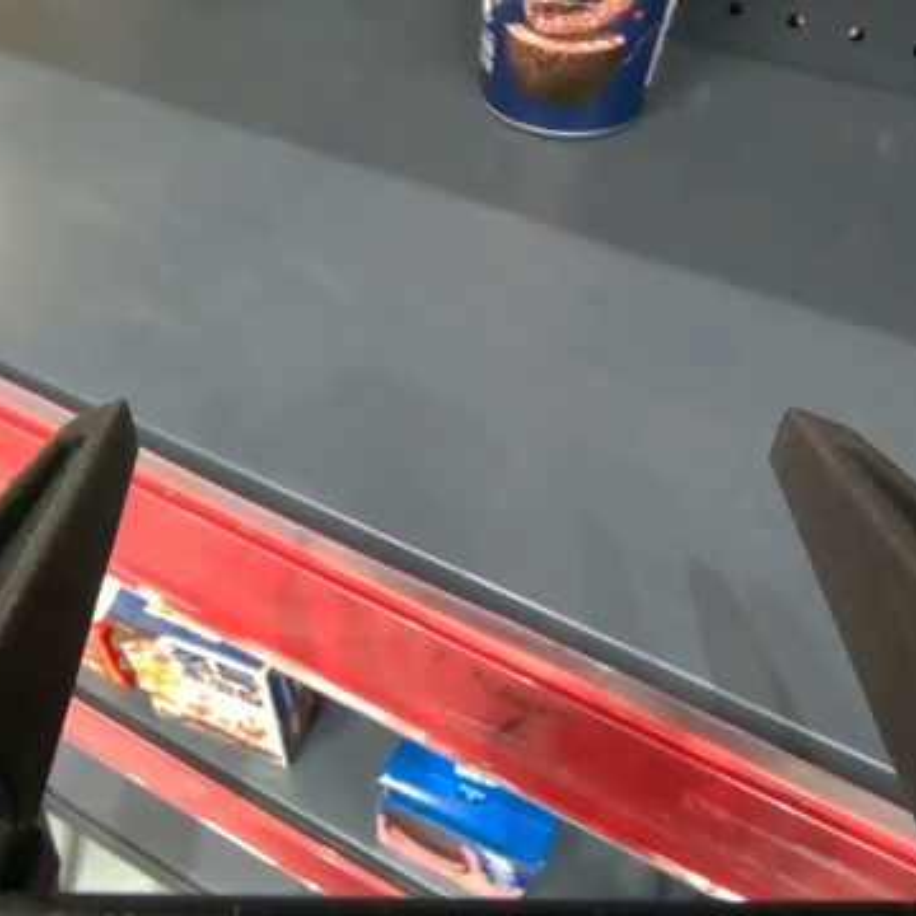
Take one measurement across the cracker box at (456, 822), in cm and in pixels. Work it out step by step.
Actual size ≈ 9.3 cm
Edge pixels: (380, 785), (539, 864)
Size in the image = √((539 − 380)² + (864 − 785)²) = 178 px
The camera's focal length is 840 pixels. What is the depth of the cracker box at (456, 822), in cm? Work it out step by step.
Distance from the camera = focal length × actual size ÷ size in the image = 840 × 9.3 ÷ 178 = 43.9 cm
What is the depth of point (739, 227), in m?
0.308
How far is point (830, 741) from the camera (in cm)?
19.8
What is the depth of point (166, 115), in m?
0.337
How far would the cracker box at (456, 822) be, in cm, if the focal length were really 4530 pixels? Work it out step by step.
Distance from the camera = focal length × actual size ÷ size in the image = 4530 × 9.3 ÷ 178 = 236.7 cm
